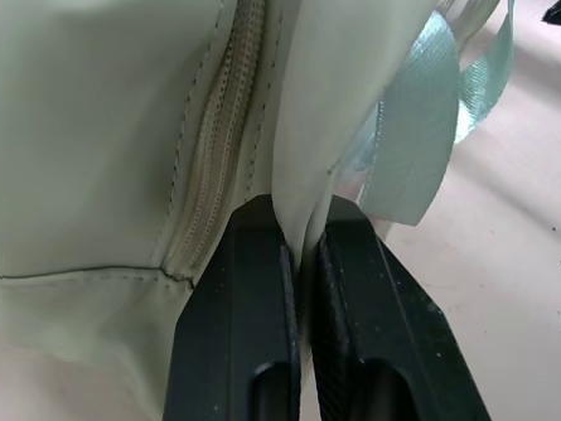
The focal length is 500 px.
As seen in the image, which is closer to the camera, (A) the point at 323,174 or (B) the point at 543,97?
(A) the point at 323,174

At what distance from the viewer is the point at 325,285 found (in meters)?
0.068

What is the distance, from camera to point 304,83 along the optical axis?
71 mm

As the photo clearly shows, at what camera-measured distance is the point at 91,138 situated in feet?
0.286

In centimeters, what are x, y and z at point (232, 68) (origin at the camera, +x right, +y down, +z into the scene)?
(-0.8, -2.5, 8.6)

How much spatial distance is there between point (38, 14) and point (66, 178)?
3.0 cm

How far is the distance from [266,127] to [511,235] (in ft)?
0.692

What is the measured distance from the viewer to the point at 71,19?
0.075 meters

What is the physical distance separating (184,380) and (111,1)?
5.7 cm

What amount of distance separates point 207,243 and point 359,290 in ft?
0.162

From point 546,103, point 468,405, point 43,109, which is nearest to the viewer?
point 468,405

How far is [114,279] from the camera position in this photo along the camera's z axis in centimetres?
10.7

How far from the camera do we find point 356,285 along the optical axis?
0.216 feet

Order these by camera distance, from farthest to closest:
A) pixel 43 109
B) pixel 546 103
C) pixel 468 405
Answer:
1. pixel 546 103
2. pixel 43 109
3. pixel 468 405

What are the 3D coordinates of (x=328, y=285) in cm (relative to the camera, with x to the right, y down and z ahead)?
(0.6, 1.0, 6.7)

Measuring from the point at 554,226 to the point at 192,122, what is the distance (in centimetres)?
24.6

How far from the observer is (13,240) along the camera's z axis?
0.319 feet

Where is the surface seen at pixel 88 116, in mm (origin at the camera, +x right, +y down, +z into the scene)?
(-34, -17, 85)

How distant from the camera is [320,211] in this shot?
0.240 feet

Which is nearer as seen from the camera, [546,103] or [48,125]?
[48,125]

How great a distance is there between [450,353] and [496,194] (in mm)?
237

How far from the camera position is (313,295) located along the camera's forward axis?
7.4 cm

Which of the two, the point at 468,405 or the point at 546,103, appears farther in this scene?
the point at 546,103
